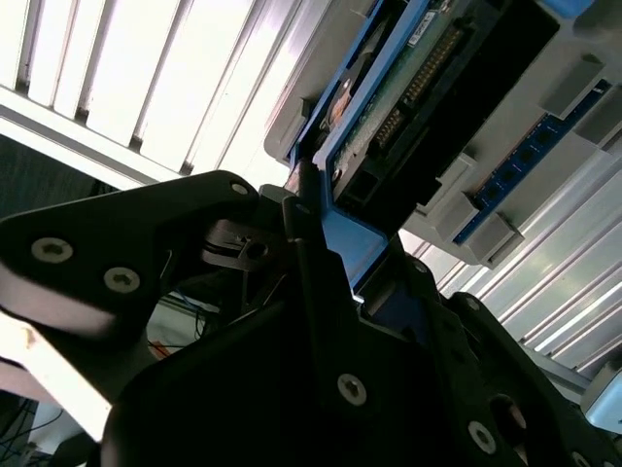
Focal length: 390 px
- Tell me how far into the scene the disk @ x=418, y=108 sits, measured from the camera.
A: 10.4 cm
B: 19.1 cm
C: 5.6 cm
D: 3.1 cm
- A
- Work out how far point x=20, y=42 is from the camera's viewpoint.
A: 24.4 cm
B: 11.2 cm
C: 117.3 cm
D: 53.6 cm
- A
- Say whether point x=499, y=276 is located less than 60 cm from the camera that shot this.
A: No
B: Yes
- B
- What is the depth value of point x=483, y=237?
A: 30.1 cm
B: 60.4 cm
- A
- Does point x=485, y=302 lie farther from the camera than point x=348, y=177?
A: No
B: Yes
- B
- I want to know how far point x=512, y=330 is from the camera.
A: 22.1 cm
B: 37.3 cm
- B
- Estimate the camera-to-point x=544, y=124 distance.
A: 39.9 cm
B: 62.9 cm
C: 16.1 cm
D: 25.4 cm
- D
